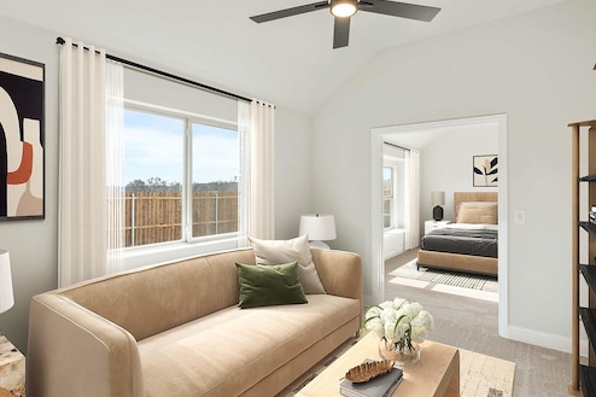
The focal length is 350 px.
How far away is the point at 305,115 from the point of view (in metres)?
4.43

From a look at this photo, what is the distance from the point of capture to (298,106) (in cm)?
421

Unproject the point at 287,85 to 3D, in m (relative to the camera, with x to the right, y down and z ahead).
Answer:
(-0.12, -1.24, 3.79)

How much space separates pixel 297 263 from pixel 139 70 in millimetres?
2029

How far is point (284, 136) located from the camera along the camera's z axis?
4.12m

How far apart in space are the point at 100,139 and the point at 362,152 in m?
2.74

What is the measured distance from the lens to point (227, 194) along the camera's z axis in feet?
12.0

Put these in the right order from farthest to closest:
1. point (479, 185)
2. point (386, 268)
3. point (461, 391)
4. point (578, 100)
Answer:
point (479, 185) → point (386, 268) → point (578, 100) → point (461, 391)

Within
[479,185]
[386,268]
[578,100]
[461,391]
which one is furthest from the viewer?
[479,185]

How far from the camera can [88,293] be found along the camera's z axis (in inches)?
79.4

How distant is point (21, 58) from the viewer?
2031mm

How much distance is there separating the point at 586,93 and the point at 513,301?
1.88m

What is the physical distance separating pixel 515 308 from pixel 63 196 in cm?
380

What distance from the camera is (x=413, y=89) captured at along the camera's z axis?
3.72m

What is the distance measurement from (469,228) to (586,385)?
4259 mm

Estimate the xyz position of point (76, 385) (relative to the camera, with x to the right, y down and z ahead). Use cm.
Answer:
(-99, 84, 153)

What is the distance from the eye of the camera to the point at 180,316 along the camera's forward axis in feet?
8.07

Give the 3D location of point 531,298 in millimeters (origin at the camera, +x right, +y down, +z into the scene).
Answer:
(2097, 900, 3167)

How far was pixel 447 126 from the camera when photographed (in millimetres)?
3570

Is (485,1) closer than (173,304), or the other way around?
(173,304)

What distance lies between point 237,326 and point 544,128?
3.05 m

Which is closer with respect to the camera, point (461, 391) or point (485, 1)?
point (461, 391)

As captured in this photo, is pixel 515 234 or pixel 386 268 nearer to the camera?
pixel 515 234
